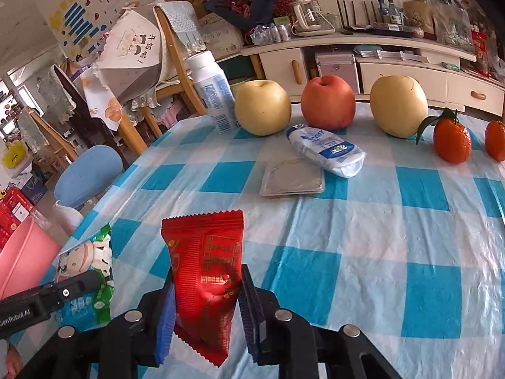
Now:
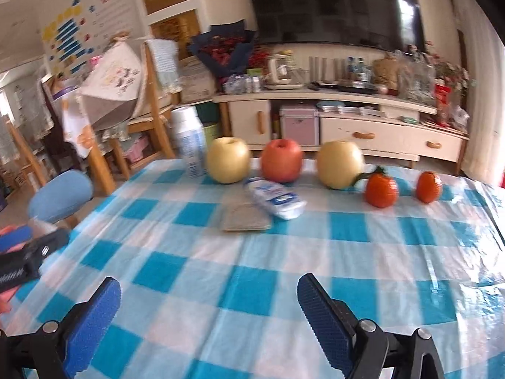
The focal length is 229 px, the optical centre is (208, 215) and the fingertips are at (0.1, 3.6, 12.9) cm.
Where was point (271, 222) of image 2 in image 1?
[324, 183]
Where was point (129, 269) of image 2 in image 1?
[146, 256]
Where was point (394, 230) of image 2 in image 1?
[473, 195]
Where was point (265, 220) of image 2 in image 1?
[316, 180]
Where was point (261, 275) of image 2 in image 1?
[315, 261]
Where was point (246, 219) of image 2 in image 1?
[292, 179]
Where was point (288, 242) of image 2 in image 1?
[348, 210]
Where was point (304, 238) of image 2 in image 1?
[370, 203]
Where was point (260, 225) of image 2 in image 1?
[311, 186]
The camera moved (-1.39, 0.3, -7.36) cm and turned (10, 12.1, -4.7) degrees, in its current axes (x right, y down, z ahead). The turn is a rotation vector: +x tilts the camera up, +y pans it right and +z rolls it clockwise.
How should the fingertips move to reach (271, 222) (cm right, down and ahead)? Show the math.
Same point in image 1: (324, 183)
Lens distortion: too large to triangulate
Depth: about 28.3 cm
Right of the camera: about 8.0 cm
Down from the camera: about 1.0 cm
Offset = (right, down, depth) - fingertips = (8.0, 1.0, 28.3) - (0.1, 3.6, 12.9) = (7.9, -2.6, 15.4) cm
Between the fingers? no
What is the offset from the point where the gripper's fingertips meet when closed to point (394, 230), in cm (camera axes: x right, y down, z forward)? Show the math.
Same point in image 1: (473, 195)
Lens distortion: too large to triangulate
Depth: about 22.8 cm
Right of the camera: about 24.8 cm
Down from the camera: about 2.1 cm
Offset = (right, down, depth) - fingertips = (24.8, 2.1, 22.8) - (0.1, 3.6, 12.9) = (24.7, -1.5, 9.9) cm
Between the fingers? no
